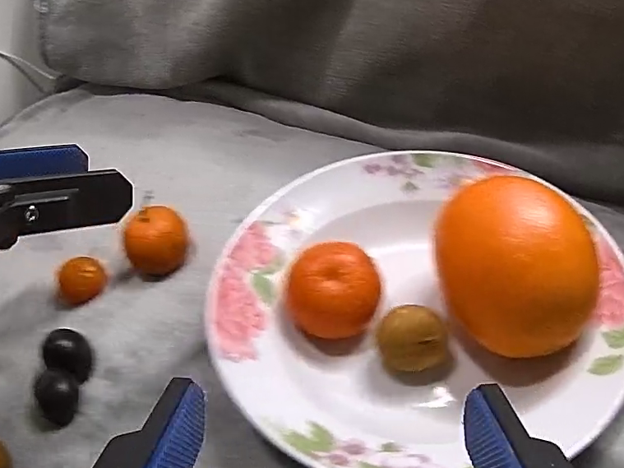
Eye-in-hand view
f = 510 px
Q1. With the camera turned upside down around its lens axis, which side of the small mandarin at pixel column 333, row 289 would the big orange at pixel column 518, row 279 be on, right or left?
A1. left

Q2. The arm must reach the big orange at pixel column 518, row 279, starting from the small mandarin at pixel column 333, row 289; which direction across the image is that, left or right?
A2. right

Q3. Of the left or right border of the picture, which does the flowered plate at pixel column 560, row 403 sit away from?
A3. left

